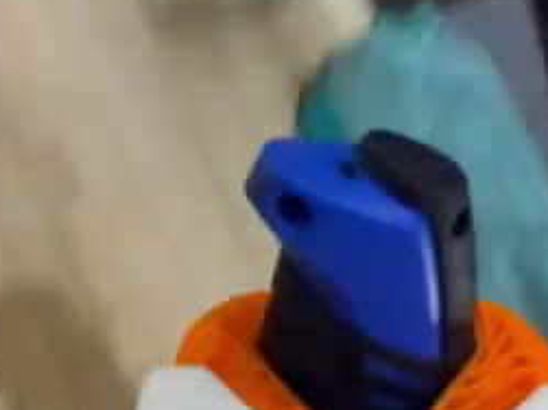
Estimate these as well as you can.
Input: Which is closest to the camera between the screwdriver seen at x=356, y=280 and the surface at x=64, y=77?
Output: The screwdriver seen at x=356, y=280.
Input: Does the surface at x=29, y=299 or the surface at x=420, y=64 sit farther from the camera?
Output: The surface at x=420, y=64.
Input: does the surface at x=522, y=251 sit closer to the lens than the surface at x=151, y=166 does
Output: Nope.
